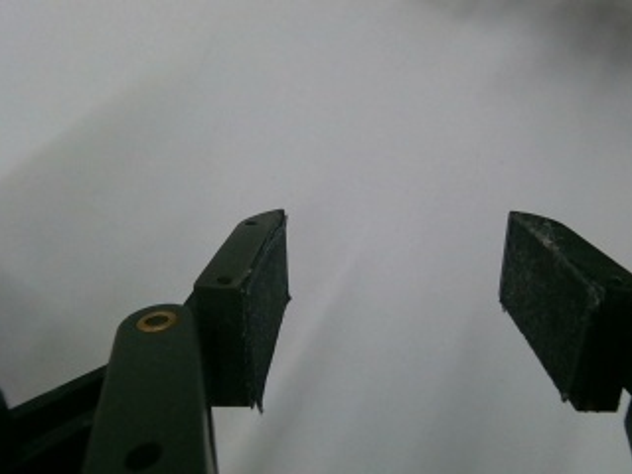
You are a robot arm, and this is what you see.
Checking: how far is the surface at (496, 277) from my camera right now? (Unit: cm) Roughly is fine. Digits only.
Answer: 19
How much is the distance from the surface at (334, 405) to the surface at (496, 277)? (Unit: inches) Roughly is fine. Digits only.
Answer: 4
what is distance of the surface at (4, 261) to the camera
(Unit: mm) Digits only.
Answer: 170
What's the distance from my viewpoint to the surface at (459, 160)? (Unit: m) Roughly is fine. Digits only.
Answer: 0.22
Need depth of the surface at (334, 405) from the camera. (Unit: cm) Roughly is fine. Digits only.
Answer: 16
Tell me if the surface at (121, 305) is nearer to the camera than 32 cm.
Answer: yep
